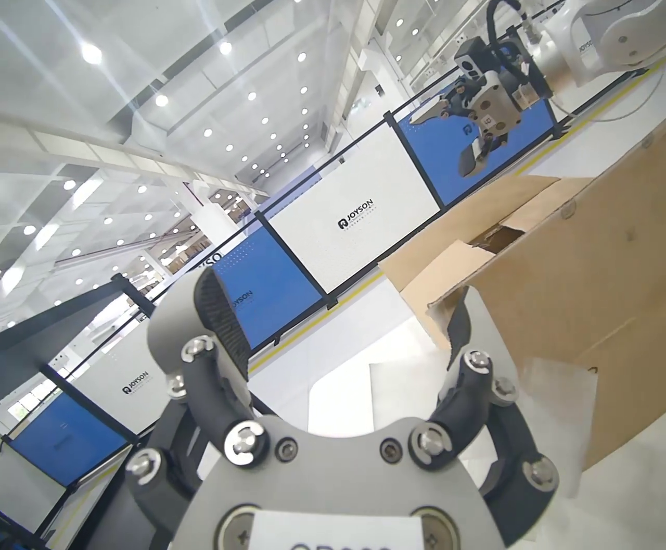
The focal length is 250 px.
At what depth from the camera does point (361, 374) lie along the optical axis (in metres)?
0.555

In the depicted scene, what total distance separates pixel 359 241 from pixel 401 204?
533 mm

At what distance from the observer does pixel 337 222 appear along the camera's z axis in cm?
236.7

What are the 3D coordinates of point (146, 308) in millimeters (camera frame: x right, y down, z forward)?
(-452, 77, 563)

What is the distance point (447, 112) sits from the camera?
1.056ft

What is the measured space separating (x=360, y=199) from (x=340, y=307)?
104.3 cm

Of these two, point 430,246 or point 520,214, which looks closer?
point 520,214

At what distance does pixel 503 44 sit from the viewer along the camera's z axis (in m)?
0.293

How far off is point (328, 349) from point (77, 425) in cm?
301.8

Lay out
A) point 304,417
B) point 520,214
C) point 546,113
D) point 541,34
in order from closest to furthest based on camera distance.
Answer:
point 541,34, point 520,214, point 304,417, point 546,113

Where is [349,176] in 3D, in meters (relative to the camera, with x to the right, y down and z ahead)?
(0.094, -0.897, 2.246)

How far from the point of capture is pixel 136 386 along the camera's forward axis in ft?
7.965

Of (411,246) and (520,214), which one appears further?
(411,246)

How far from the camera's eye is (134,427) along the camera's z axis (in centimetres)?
253.3

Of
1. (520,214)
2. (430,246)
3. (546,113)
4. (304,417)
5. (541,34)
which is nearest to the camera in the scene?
(541,34)

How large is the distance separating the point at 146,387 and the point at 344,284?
7.564 feet

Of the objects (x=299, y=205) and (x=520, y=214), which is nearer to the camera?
(x=520, y=214)

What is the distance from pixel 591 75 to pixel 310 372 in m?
1.893

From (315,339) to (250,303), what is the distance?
0.794m

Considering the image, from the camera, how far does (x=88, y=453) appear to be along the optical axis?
8.436 ft

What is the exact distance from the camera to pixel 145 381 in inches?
95.74

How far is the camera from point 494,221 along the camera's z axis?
0.399 meters

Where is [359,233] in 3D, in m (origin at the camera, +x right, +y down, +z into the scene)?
(0.199, -0.411, 2.430)
